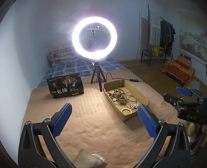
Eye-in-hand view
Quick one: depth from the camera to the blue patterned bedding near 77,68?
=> From where the picture was taken, the blue patterned bedding near 77,68 is about 92.1 cm away.
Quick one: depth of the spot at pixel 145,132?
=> From where the picture was taken, the spot at pixel 145,132 is about 27.1 cm away.
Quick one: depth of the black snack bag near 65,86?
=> From where the picture was taken, the black snack bag near 65,86 is about 46.7 cm away.
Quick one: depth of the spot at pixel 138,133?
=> From where the picture was taken, the spot at pixel 138,133 is about 27.7 cm away.
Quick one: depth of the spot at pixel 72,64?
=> From where the picture was taken, the spot at pixel 72,64 is about 103.0 cm away.
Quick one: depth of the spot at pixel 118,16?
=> From where the picture was taken, the spot at pixel 118,16 is about 135.8 cm away.
